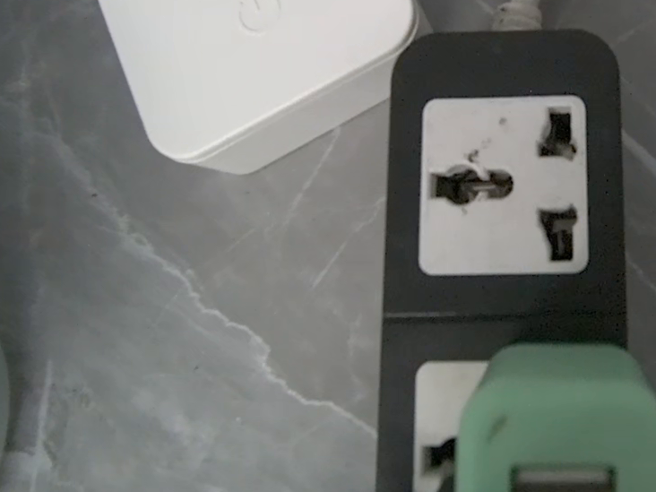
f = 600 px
Estimate the real-world distance between the spot at pixel [5, 285] and the spot at pixel [489, 407].
132 millimetres
How far back from the lens is the spot at pixel [359, 176]?
143 millimetres
ok so the spot at pixel [489, 407] and the spot at pixel [448, 346], which one is further away from the camera in this shot
The spot at pixel [448, 346]
What is the depth value of the spot at pixel [284, 82]?
125 millimetres
